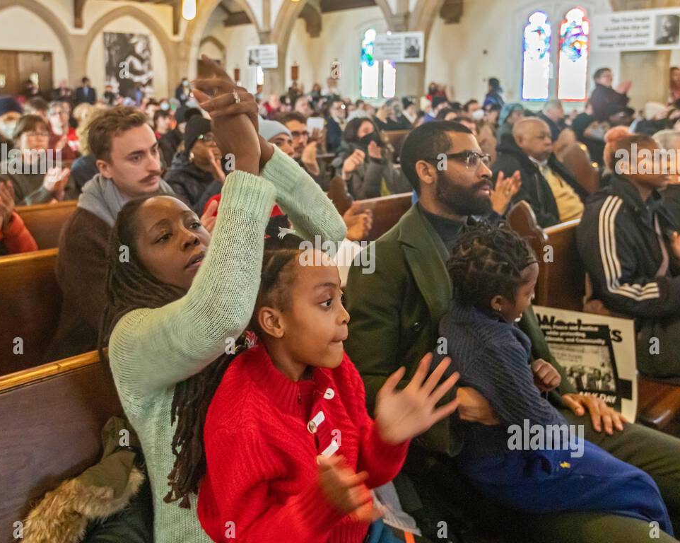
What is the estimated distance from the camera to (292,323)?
54.3 inches

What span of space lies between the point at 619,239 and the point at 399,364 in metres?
1.31

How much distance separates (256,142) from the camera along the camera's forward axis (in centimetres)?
141

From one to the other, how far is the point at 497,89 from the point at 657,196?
8.94 m

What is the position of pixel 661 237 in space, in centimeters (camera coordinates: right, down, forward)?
(125, -13, 307)

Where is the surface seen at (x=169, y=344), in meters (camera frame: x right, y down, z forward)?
(-0.28, 0.12, 1.28)

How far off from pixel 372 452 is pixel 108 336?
0.57 m

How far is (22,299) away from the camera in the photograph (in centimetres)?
263

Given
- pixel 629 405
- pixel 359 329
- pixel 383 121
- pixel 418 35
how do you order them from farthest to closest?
pixel 418 35 > pixel 383 121 > pixel 629 405 > pixel 359 329

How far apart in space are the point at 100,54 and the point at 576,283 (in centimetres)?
1683

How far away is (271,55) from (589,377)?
1234cm

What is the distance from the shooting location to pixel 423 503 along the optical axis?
203cm

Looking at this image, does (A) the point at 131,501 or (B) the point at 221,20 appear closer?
(A) the point at 131,501

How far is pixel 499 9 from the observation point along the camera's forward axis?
593 inches

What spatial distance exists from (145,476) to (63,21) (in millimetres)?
17696

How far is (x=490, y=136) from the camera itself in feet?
19.9

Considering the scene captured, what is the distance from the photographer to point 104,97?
1423 cm

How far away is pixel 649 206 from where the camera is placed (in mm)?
3089

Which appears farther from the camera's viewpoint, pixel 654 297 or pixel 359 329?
pixel 654 297

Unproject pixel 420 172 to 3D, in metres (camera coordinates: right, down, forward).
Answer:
(0.24, -0.30, 2.36)

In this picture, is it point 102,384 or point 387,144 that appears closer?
point 102,384

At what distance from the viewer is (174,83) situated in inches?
735

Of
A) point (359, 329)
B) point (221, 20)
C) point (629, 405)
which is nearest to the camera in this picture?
point (359, 329)
